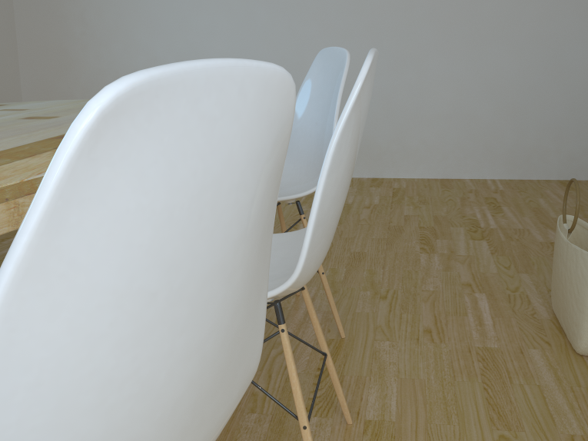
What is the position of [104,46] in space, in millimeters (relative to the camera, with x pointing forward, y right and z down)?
(4720, -1325, -1215)

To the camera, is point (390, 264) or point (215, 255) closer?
point (215, 255)

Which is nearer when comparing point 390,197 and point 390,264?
point 390,264

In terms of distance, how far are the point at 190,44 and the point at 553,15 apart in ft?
7.88

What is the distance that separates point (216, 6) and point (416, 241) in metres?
2.33

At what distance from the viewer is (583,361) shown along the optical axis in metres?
1.96

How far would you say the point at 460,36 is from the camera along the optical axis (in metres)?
4.30

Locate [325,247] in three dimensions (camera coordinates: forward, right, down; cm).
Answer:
(128, 6, 5)

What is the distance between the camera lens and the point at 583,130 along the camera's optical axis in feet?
14.2

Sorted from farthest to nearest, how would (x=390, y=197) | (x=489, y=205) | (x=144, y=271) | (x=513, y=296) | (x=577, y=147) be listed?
(x=577, y=147) > (x=390, y=197) > (x=489, y=205) > (x=513, y=296) > (x=144, y=271)

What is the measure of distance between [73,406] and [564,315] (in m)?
1.87

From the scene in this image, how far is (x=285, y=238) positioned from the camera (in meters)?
1.57

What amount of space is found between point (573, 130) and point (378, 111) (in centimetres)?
127

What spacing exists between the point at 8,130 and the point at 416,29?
10.8 ft

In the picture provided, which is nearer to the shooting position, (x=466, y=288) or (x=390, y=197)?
(x=466, y=288)

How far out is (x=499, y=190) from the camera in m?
4.17

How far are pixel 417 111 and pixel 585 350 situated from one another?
108 inches

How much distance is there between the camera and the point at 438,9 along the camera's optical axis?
169 inches

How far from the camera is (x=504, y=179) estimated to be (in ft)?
14.7

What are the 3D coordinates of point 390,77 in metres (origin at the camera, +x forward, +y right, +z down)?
(4.45, 0.64, -0.95)

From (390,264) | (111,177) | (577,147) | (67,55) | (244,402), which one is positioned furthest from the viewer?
(67,55)

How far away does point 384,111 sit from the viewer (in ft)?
14.8

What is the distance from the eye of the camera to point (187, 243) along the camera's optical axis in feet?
1.73
